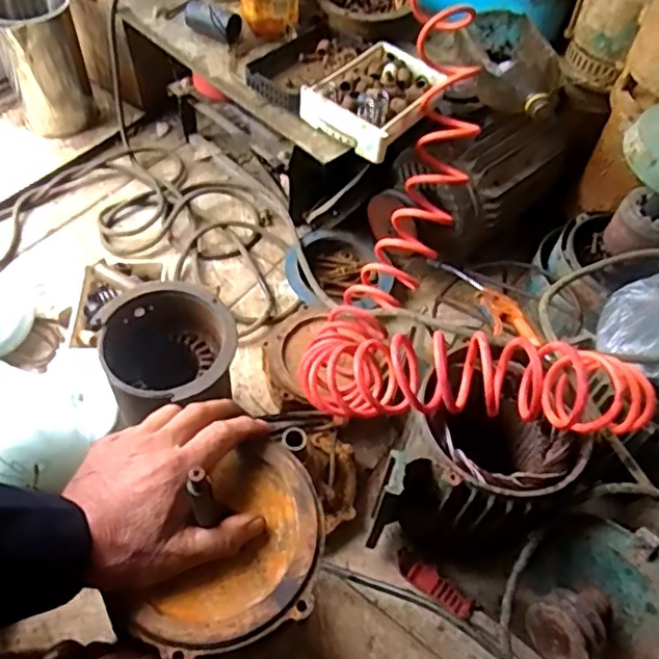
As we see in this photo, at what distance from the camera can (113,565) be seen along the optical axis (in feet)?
1.27

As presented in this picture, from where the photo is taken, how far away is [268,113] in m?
0.89

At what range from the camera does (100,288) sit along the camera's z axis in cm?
92.9

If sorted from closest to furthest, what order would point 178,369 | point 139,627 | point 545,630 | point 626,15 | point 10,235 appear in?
point 139,627, point 545,630, point 178,369, point 626,15, point 10,235

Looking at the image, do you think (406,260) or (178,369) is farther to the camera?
(406,260)

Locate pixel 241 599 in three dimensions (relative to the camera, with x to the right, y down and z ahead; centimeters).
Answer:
(-5.7, 17.4, 40.9)

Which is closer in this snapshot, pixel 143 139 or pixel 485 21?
pixel 485 21

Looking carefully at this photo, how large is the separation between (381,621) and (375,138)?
1.881 ft

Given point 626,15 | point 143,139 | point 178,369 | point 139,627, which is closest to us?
point 139,627

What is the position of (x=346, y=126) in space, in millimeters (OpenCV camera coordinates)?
(22, -260, 809)

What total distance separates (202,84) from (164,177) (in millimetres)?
172

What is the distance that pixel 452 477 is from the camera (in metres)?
0.59

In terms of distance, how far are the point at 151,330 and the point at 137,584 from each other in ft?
1.29

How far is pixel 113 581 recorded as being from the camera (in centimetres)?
39.2

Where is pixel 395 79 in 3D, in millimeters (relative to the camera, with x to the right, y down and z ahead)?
(90, -342, 864)

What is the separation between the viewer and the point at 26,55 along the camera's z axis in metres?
1.03

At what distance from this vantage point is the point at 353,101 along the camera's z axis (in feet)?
2.76

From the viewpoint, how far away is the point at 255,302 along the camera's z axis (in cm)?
97.0

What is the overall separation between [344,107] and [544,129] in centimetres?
32.0

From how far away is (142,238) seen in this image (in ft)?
3.38

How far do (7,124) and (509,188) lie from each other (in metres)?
0.92

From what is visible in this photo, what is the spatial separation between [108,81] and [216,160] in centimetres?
29.3
